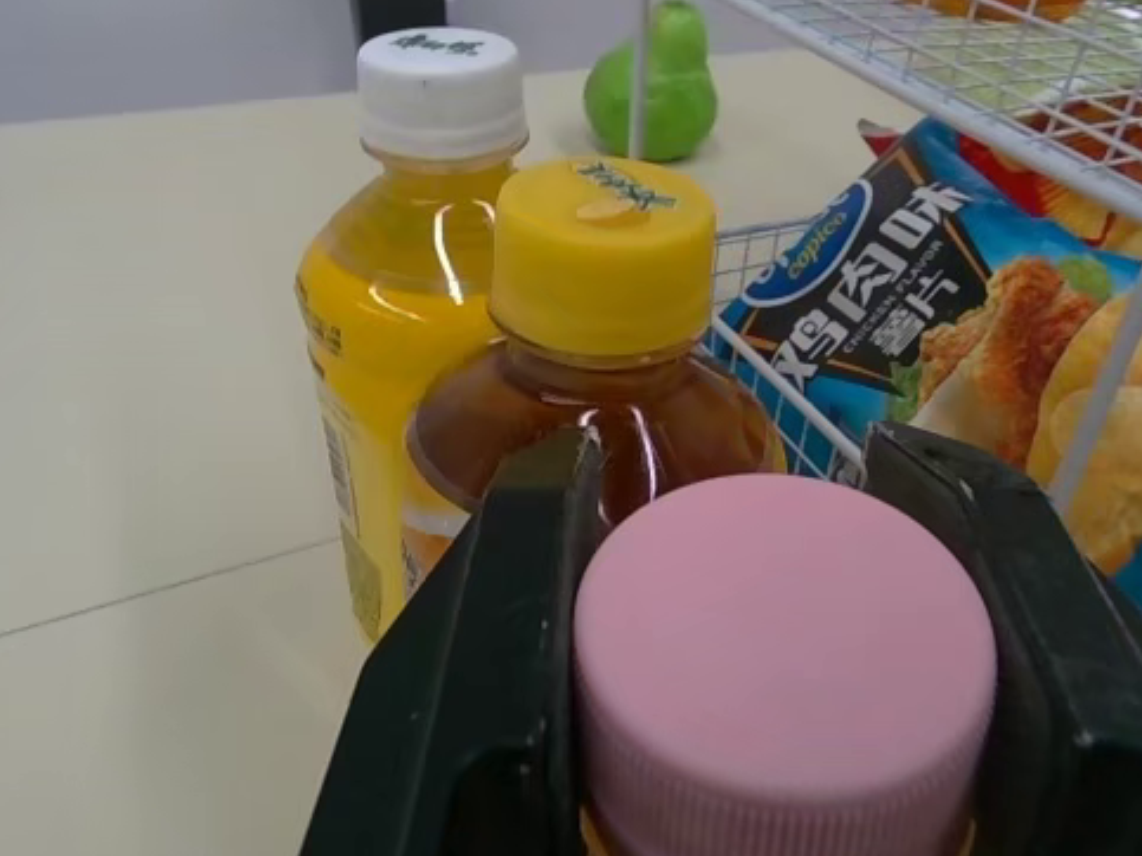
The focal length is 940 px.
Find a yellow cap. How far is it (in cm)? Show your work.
Position in the image: (601, 240)
Opposite edges: (495, 250), (710, 264)
Span in the image = sqrt((710 - 495)^2 + (264 - 250)^2) = 215 px
Physical span: about 2.7 cm
Distance from the camera = focal length * physical span / span in the image = 940 * 2.7 / 215 = 11.8 cm
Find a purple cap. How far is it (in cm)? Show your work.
Position in the image: (786, 646)
Opposite edges: (582, 711), (995, 684)
Span in the image = sqrt((995 - 582)^2 + (711 - 684)^2) = 414 px
Physical span: about 2.8 cm
Distance from the camera = focal length * physical span / span in the image = 940 * 2.8 / 414 = 6.4 cm
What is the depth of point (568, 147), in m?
0.531
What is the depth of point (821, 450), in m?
0.245
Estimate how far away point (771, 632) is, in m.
0.066
